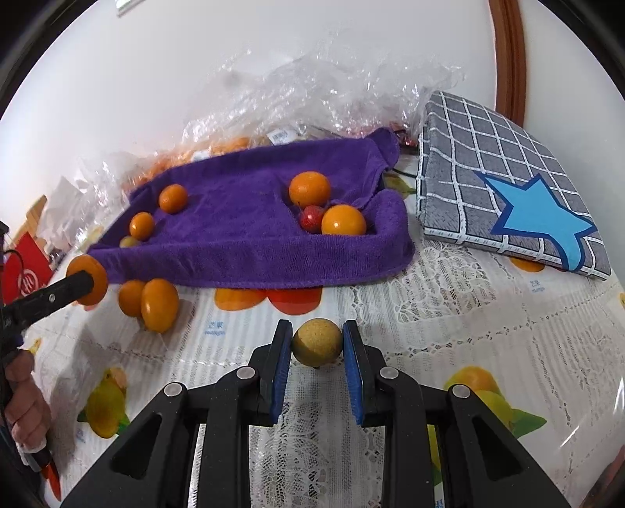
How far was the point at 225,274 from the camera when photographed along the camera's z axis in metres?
0.166

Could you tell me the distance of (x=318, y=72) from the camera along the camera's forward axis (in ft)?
0.951

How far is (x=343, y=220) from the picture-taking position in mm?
166

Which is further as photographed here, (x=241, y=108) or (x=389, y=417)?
(x=241, y=108)

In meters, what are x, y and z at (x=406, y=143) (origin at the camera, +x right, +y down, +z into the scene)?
(0.133, -0.183, 0.308)

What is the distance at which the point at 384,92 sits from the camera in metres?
0.252

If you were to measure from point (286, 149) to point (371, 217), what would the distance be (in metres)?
0.179

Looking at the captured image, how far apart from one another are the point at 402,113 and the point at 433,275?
239 mm

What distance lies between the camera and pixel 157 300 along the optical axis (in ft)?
0.470

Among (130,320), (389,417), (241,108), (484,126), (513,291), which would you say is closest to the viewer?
(389,417)

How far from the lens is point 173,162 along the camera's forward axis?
39.0cm

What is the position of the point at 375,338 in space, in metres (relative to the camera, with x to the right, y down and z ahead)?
(0.034, 0.042, 0.133)

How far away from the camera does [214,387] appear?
6.7 cm

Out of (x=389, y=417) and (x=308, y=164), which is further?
(x=308, y=164)

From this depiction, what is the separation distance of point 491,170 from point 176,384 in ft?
1.079

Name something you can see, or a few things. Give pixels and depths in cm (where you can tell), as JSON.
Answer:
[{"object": "small yellow-brown round fruit", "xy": [317, 342], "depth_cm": 10.8}, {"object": "towel", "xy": [242, 242], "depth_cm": 15.2}, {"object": "fruit-print lace cloth", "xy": [449, 312]}, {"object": "small red fruit", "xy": [311, 216], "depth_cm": 18.9}, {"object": "blue star", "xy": [508, 187], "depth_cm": 19.0}]

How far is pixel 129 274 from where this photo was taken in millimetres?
187

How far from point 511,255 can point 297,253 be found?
177mm
